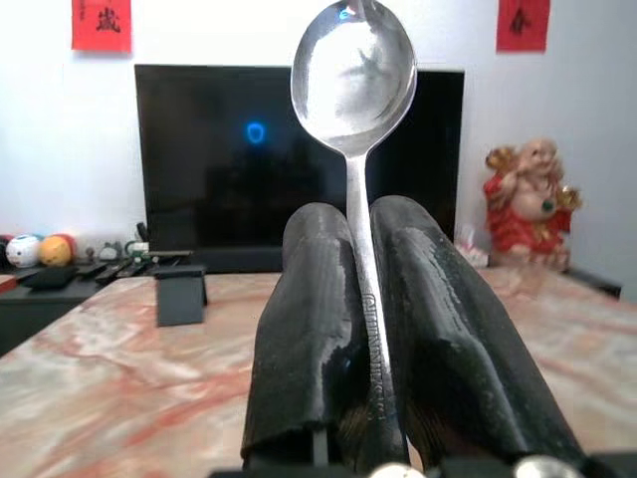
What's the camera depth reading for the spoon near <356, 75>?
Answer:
around 12 cm
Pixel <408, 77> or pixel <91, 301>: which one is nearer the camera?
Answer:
pixel <408, 77>
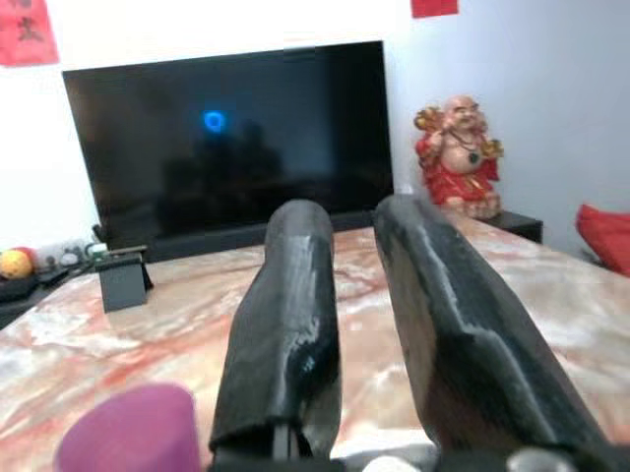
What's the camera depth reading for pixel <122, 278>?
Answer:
around 61 cm
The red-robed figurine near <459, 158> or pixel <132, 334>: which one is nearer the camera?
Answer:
pixel <132, 334>
